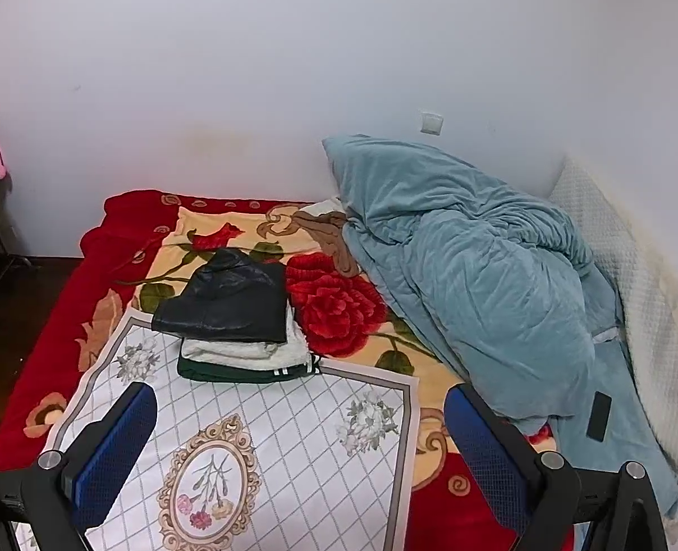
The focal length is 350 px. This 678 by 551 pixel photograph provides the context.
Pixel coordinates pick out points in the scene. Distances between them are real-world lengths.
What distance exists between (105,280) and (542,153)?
1920 millimetres

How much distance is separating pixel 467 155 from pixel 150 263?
53.94 inches

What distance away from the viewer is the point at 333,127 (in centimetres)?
128.3

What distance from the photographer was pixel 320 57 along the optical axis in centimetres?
107.7

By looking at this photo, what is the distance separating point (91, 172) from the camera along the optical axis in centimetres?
127.3

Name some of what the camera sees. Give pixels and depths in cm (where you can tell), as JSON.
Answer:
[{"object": "black phone", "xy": [600, 416]}, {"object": "crumpled teal duvet", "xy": [476, 276], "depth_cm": 88.5}, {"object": "cloth", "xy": [257, 472], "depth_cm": 66.8}]

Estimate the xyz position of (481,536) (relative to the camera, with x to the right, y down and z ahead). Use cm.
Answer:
(36.0, 60.2, 58.7)

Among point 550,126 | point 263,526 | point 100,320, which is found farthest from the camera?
point 550,126

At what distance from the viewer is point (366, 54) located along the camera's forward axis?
1.081 meters

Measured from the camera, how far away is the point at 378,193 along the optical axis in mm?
1082

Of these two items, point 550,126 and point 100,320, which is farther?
point 550,126

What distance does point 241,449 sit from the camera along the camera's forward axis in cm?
70.0

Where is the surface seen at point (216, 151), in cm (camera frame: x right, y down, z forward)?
(-49.8, -52.0, 130.3)

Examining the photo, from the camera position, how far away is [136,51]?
0.947 meters

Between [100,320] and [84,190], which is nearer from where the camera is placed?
[100,320]

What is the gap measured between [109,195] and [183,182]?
16.50 inches

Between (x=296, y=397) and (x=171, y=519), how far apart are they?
0.437 m

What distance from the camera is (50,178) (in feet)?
4.078
